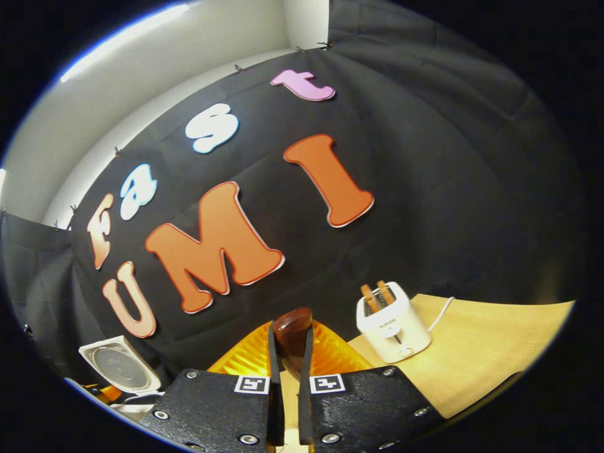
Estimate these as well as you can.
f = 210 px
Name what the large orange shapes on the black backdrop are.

Cut-out letters

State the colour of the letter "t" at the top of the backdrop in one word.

Pink

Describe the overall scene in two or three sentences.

A fisheye view shows a black gripper holding a brown, rounded object above a light wooden surface. A small white device with two brown pieces sticking out of its top sits to the right. Behind them, a black cloth backdrop carries large cut-out letters spelling "Fast UMI".

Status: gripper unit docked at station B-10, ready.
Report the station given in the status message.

The gripper unit is docked at station B-10.

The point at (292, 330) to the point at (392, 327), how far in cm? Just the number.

31.3

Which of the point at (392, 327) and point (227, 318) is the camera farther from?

point (227, 318)

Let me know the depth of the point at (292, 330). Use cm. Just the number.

10.9

